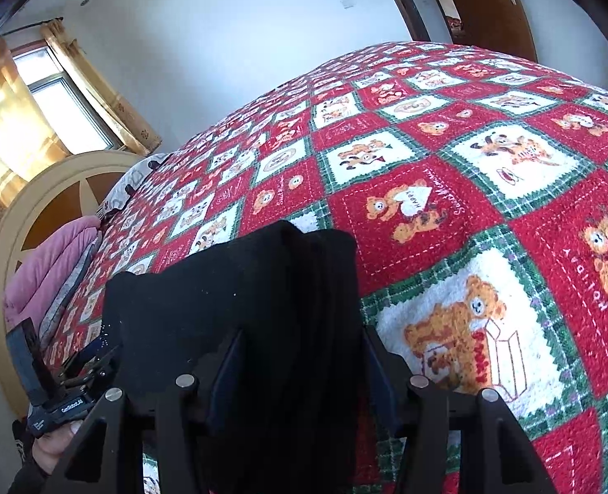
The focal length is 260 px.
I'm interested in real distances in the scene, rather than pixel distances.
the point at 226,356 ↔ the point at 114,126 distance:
216.1 cm.
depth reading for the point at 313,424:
8.8 cm.
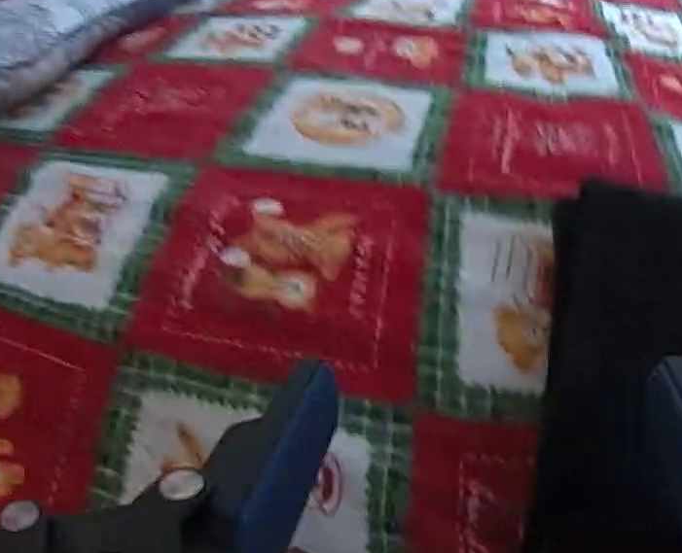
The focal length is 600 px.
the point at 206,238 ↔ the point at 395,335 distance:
8.1 cm.
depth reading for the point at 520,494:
14.8 cm.
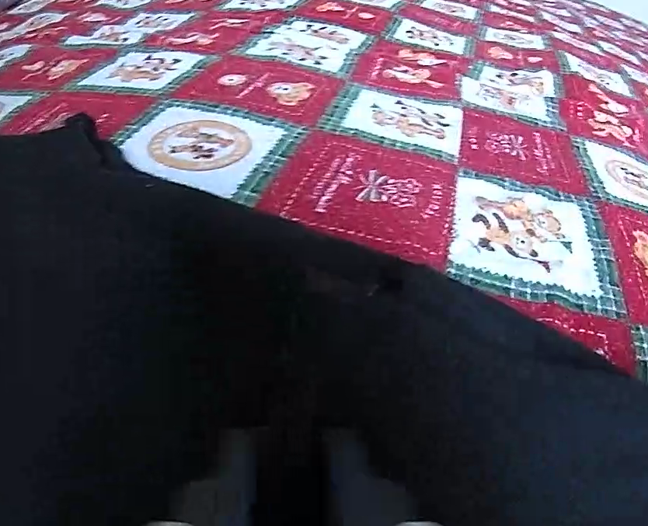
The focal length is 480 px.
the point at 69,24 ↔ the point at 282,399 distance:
52.0 cm.
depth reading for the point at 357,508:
8.1 cm.
